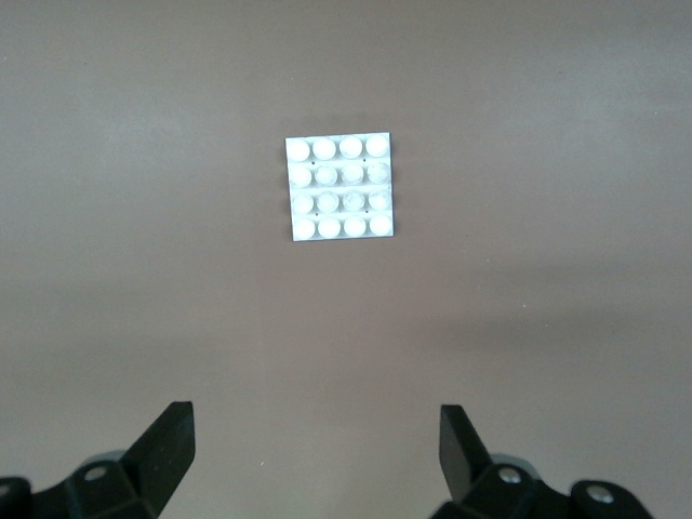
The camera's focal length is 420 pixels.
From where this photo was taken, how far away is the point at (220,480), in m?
About 0.604 m.
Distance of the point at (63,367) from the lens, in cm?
I'd say 57.4 cm.
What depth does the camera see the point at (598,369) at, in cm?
56.5 cm, roughly.
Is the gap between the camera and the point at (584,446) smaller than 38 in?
yep
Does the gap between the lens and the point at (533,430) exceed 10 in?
yep
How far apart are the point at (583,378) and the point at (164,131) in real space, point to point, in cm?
Approximately 63.9 cm.
